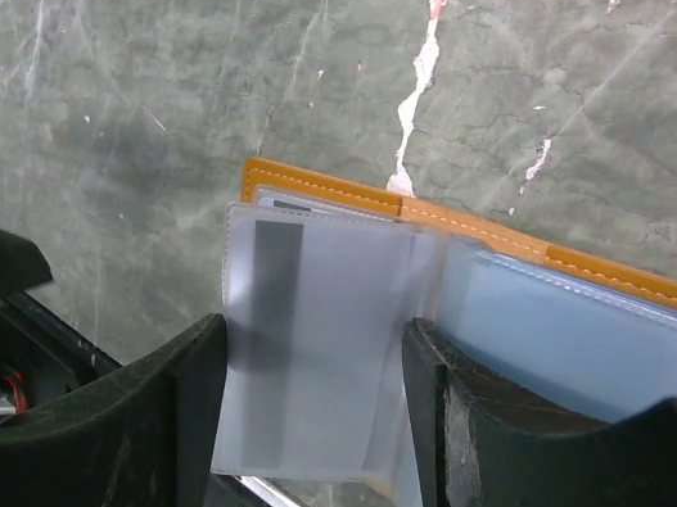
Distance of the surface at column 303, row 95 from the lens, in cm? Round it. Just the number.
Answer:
16
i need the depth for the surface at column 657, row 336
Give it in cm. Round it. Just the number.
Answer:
11
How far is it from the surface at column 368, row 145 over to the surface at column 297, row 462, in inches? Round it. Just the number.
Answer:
4
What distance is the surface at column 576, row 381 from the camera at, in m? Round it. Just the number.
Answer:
0.12
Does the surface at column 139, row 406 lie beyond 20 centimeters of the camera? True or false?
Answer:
false
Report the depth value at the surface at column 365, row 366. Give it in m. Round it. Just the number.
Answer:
0.15
